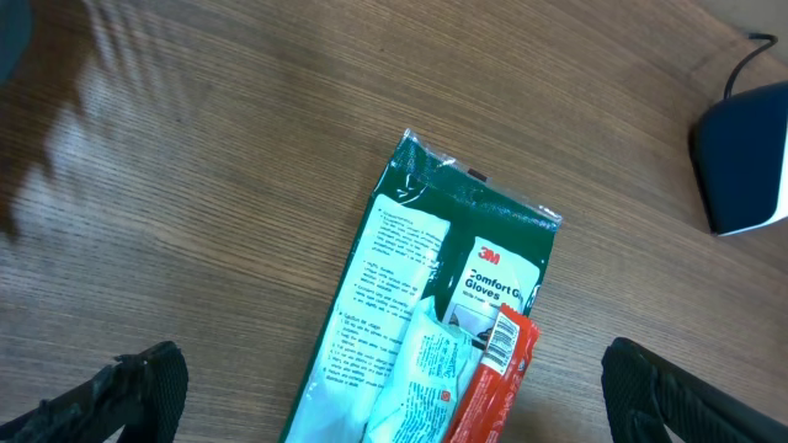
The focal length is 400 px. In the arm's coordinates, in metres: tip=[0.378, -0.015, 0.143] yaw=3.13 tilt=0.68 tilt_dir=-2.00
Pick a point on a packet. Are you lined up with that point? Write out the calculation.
Packet: pixel (452, 244)
Spot straight below the gripper: (310, 316)
Error right in the image ≈ 0.087 m
Error up in the image ≈ 0.046 m
Image right, in the arm's axes = (cos(yaw), sin(yaw)) = (cos(3.13), sin(3.13)) = (-1.000, 0.012)
Image up, in the arm's axes = (-sin(yaw), cos(yaw)) = (-0.012, -1.000)
Move = error right · image right + error up · image up = 0.087 · (-1.000, 0.012) + 0.046 · (-0.012, -1.000) = (-0.088, -0.045) m
Target = tip + move = (0.378, -0.015) + (-0.088, -0.045) = (0.290, -0.060) m
Distance to move = √((-0.088)² + (-0.045)²) = 0.099 m
Lined up (within 0.02 m)? 0.099 ≥ 0.02, so no
